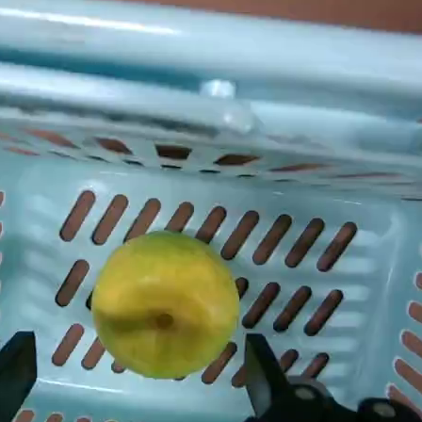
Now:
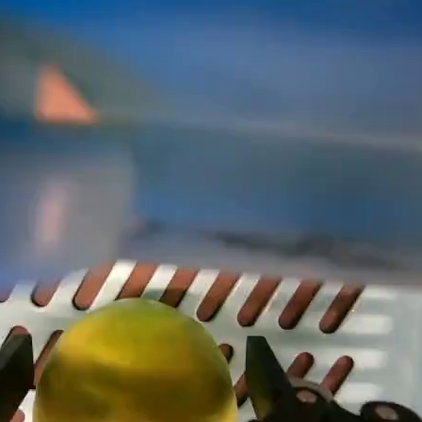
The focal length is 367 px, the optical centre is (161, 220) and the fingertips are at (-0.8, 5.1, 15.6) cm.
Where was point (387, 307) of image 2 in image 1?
[371, 251]
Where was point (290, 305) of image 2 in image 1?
[294, 248]
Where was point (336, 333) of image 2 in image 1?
[330, 271]
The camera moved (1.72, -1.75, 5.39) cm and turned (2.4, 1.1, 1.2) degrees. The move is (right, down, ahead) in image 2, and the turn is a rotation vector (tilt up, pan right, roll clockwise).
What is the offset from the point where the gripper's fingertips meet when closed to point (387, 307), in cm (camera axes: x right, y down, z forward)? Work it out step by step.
In image 1: (371, 251)
Lens distortion: small
Corrected for the turn = (371, 251) rotated by (-2.4, -1.1, -1.2) degrees = (363, 262)
Disparity in y = 262 − 307 = -45 px
Pixels from centre = 262 − 220 = 42 px
Depth = (focal length × move down − pixels from centre × move ahead) / disparity = (367 × (-1.75) − 42 × 5.39) / (-45) = (-642.25 − 226.38) / (-45) = -868.63 / (-45) = 19.3 cm
Right of the camera = (x − centre x) × depth / focal length = (387 − 161) × 19.3 / 367 = 11.9 cm
Down from the camera = (y − centre y) × depth / focal length = (307 − 220) × 19.3 / 367 = 4.6 cm
From the fingertips = (right, down, depth) − fingertips = (11.9, 4.6, 19.3) − (-0.8, 5.1, 15.6) = (12.7, -0.5, 3.7) cm
Between the fingers? no
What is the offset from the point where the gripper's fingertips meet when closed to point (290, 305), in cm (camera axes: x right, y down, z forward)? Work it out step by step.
In image 1: (294, 248)
Lens distortion: small
Corrected for the turn = (294, 248) rotated by (-2.4, -1.1, -1.2) degrees = (287, 261)
Disparity in y = 261 − 305 = -44 px
Pixels from centre = 261 − 220 = 41 px
Depth = (focal length × move down − pixels from centre × move ahead) / disparity = (367 × (-1.75) − 41 × 5.39) / (-44) = (-642.25 − 220.99) / (-44) = -863.24 / (-44) = 19.6 cm
Right of the camera = (x − centre x) × depth / focal length = (290 − 161) × 19.6 / 367 = 6.9 cm
Down from the camera = (y − centre y) × depth / focal length = (305 − 220) × 19.6 / 367 = 4.5 cm
From the fingertips = (right, down, depth) − fingertips = (6.9, 4.5, 19.6) − (-0.8, 5.1, 15.6) = (7.7, -0.6, 4.0) cm
Between the fingers? no
